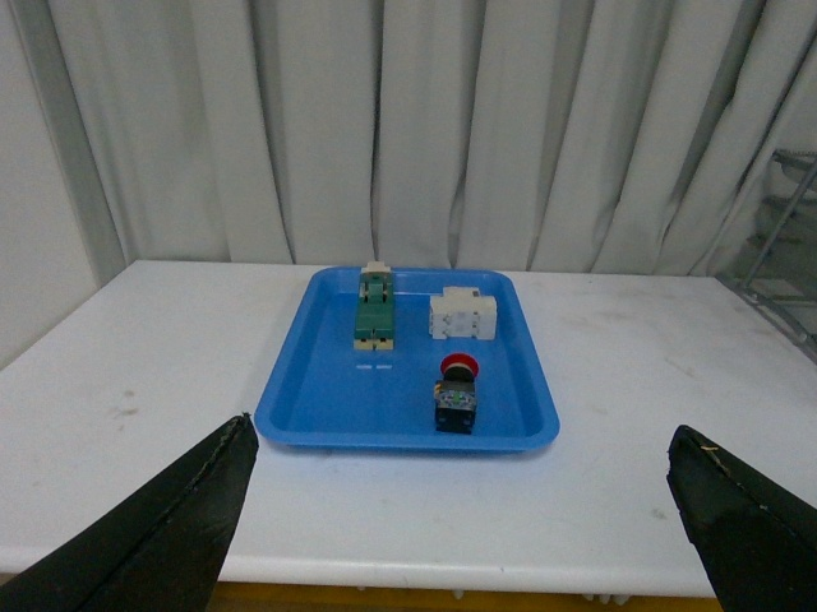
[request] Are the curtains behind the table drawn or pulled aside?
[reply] The curtains are drawn across the background.
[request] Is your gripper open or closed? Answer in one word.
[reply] Open
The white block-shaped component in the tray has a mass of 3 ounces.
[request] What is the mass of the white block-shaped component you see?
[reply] The white block-shaped component has a mass of 3 ounces.
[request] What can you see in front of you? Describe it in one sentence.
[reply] A blue tray on a white table holds a green component, a white block-shaped component and a red-topped button with a black body, with pale curtains behind and two black gripper fingers in the foreground.
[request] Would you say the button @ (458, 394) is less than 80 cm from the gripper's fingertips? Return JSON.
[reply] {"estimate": true}
